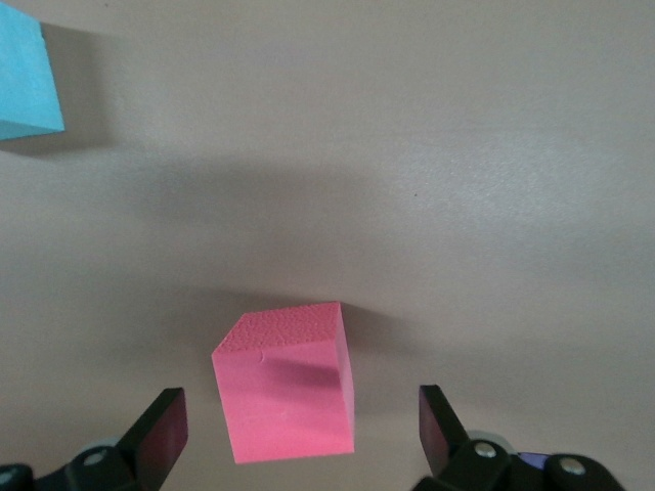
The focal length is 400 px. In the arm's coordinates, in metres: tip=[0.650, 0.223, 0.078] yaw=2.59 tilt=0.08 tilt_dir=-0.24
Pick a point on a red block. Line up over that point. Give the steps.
Red block: at (288, 397)
Where the gripper would land: (308, 375)
Gap right in the image ~ -0.009 m
Gap up in the image ~ -0.010 m
Image right, in the arm's axes = (cos(yaw), sin(yaw)) = (cos(2.59), sin(2.59)) = (-0.852, 0.524)
Image up, in the arm's axes = (-sin(yaw), cos(yaw)) = (-0.524, -0.852)
Move = gap right * image right + gap up * image up = -0.009 * (-0.852, 0.524) + (-0.010) * (-0.524, -0.852) = (0.013, 0.004) m
New position = tip + move = (0.650, 0.223) + (0.013, 0.004) = (0.663, 0.227) m
Distance to move = sqrt(0.013**2 + 0.004**2) = 0.014 m
Lined up to begin with (within 0.02 m)? 0.014 < 0.02, so yes
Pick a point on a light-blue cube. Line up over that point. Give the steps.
Light-blue cube: at (28, 75)
Where the gripper would land: (308, 375)
Gap right in the image ~ -0.152 m
Gap up in the image ~ 0.145 m
Image right, in the arm's axes = (cos(yaw), sin(yaw)) = (cos(2.59), sin(2.59)) = (-0.852, 0.524)
Image up, in the arm's axes = (-sin(yaw), cos(yaw)) = (-0.524, -0.852)
Move = gap right * image right + gap up * image up = -0.152 * (-0.852, 0.524) + 0.145 * (-0.524, -0.852) = (0.054, -0.203) m
New position = tip + move = (0.650, 0.223) + (0.054, -0.203) = (0.704, 0.020) m
Distance to move = sqrt(0.054**2 + (-0.203)**2) = 0.210 m
Lined up to begin with (within 0.02 m)? 0.210 >= 0.02, so no
